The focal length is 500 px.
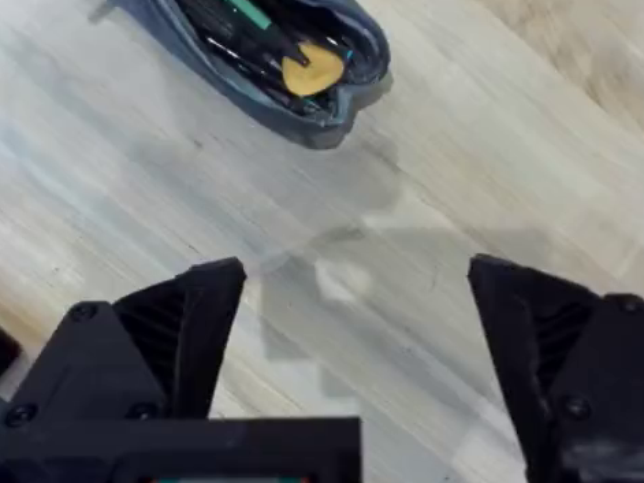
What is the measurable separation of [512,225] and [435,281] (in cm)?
7.1

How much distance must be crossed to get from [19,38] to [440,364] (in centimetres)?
38.8

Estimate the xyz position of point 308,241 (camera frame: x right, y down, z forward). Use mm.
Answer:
(-10, 0, 373)

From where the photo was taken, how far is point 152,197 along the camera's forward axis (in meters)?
0.374

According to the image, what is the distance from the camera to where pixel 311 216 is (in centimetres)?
37.2

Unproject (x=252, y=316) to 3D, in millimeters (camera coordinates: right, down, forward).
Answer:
(-51, 56, 377)

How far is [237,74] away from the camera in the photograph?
32.9 cm

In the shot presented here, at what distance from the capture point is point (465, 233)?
369mm

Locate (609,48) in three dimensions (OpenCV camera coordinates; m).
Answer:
(0.214, -0.144, 0.358)

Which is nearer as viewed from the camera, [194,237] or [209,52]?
[209,52]

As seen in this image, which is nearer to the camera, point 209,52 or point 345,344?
point 209,52

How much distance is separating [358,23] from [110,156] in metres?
0.202

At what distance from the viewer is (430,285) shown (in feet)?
1.220

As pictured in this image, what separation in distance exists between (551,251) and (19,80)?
0.409 m

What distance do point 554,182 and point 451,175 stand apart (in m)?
0.078

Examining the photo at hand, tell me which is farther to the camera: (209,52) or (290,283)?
(290,283)

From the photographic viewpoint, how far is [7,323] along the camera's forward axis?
0.383m

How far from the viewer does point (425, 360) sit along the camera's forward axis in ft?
1.231

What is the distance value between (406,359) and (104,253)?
0.777 feet

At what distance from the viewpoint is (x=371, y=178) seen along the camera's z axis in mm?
369

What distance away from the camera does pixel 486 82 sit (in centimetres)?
36.2
